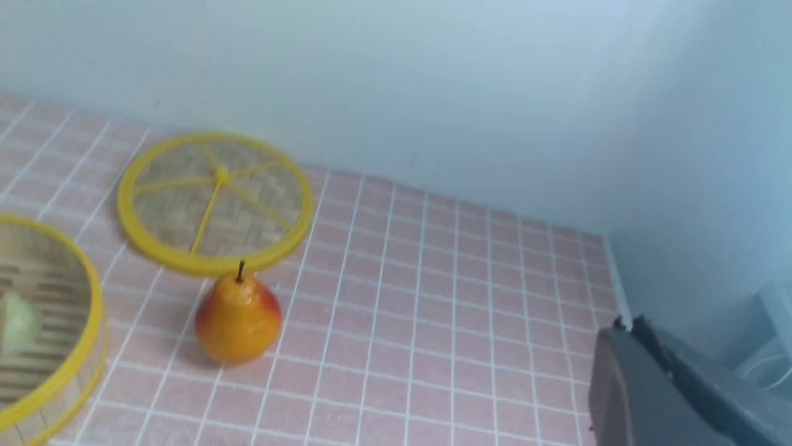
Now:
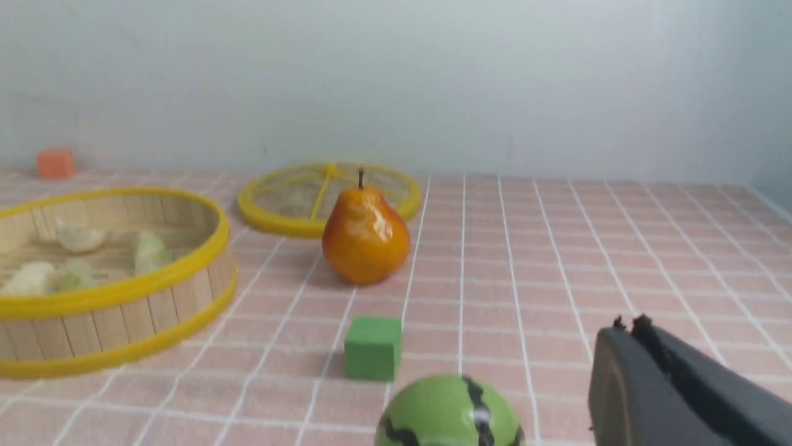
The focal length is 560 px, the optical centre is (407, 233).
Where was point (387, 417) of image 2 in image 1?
out of view
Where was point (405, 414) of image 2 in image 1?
out of view
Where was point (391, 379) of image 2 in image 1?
out of view
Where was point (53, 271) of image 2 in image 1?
out of view
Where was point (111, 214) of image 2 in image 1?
out of view
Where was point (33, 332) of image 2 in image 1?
out of view
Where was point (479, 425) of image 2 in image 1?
out of view
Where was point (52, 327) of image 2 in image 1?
out of view
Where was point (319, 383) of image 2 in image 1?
out of view
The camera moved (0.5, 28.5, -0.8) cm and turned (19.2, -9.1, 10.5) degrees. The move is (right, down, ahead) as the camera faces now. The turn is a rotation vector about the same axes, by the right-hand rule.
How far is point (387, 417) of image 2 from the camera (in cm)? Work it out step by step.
Same point in image 1: out of view, so can't triangulate
Depth by eye ≈ 27.7 cm
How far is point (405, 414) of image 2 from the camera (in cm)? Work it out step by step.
Same point in image 1: out of view, so can't triangulate
Depth by eye ≈ 27.0 cm
